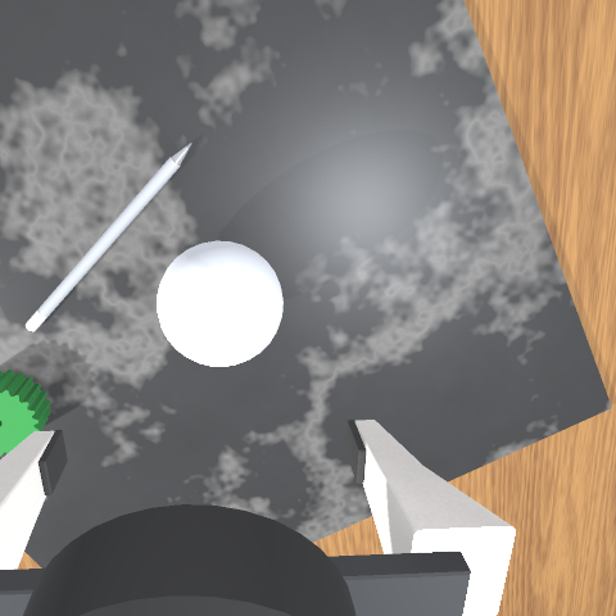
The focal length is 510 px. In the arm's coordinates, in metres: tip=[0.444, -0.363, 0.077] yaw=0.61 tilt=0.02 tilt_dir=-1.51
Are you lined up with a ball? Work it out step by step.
Ball: pixel (220, 303)
Spot straight below the gripper: (216, 327)
Offset right in the image ≈ 0.002 m
Offset up in the image ≈ 0.011 m
Image right, in the arm's axes = (cos(yaw), sin(yaw)) = (cos(0.61), sin(0.61)) = (0.820, 0.573)
Image up, in the arm's axes = (-sin(yaw), cos(yaw)) = (-0.573, 0.820)
Move = offset right × image right + offset up × image up = 0.002 × (0.820, 0.573) + 0.011 × (-0.573, 0.820) = (-0.005, 0.010) m
Goal = tip + move = (0.444, -0.363) + (-0.005, 0.010) = (0.439, -0.353) m
Distance to move = √((-0.005)² + 0.010²) = 0.011 m
Lined up (within 0.02 m)? 0.011 < 0.02, so yes
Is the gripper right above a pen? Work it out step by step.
Pen: pixel (107, 239)
Spot straight below the gripper: (216, 327)
Offset right in the image ≈ -0.062 m
Offset up in the image ≈ 0.029 m
Image right, in the arm's axes = (cos(yaw), sin(yaw)) = (cos(0.61), sin(0.61)) = (0.820, 0.573)
Image up, in the arm's axes = (-sin(yaw), cos(yaw)) = (-0.573, 0.820)
Move = offset right × image right + offset up × image up = -0.062 × (0.820, 0.573) + 0.029 × (-0.573, 0.820) = (-0.067, -0.012) m
Goal = tip + move = (0.444, -0.363) + (-0.067, -0.012) = (0.377, -0.375) m
Distance to move = √((-0.067)² + (-0.012)²) = 0.068 m
Lined up (within 0.02 m)? 0.068 ≥ 0.02, so no
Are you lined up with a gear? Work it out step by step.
Gear: pixel (3, 411)
Spot straight below the gripper: (216, 327)
Offset right in the image ≈ -0.133 m
Offset up in the image ≈ -0.072 m
Image right, in the arm's axes = (cos(yaw), sin(yaw)) = (cos(0.61), sin(0.61)) = (0.820, 0.573)
Image up, in the arm's axes = (-sin(yaw), cos(yaw)) = (-0.573, 0.820)
Move = offset right × image right + offset up × image up = -0.133 × (0.820, 0.573) + (-0.072) × (-0.573, 0.820) = (-0.068, -0.135) m
Goal = tip + move = (0.444, -0.363) + (-0.068, -0.135) = (0.376, -0.498) m
Distance to move = √((-0.068)² + (-0.135)²) = 0.151 m
Lined up (within 0.02 m)? 0.151 ≥ 0.02, so no
